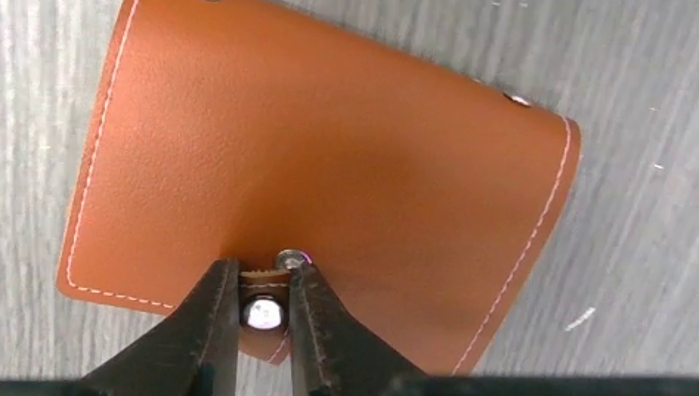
1. What is the direct line distance between pixel column 442, row 259 and pixel column 430, row 130?
[A] 0.007 metres
[B] 0.067 metres
[C] 0.031 metres
[D] 0.014 metres
[C] 0.031 metres
2. I want the one farther from the camera, pixel column 117, row 362 or pixel column 126, row 166.
[A] pixel column 126, row 166
[B] pixel column 117, row 362
[A] pixel column 126, row 166
3. Find the distance between pixel column 161, row 25 and pixel column 117, row 362.
[A] 0.120 metres
[B] 0.073 metres
[B] 0.073 metres
4. Determine the distance from pixel column 540, row 24 to pixel column 126, row 166.
[A] 0.059 metres
[B] 0.100 metres
[C] 0.170 metres
[B] 0.100 metres
5. Can you tell how far pixel column 161, row 25 is from the camera?
[A] 0.128 metres
[B] 0.251 metres
[C] 0.033 metres
[D] 0.065 metres
[A] 0.128 metres
6. Camera-to-pixel column 540, row 24 range?
[A] 0.045 metres
[B] 0.154 metres
[C] 0.284 metres
[D] 0.083 metres
[B] 0.154 metres
7. Of pixel column 358, row 387 and pixel column 442, row 259, is the latter farther from the camera?
[A] No
[B] Yes
[B] Yes
8. What's the camera depth reading for pixel column 430, row 130?
[A] 0.143 metres
[B] 0.445 metres
[C] 0.784 metres
[D] 0.252 metres
[A] 0.143 metres
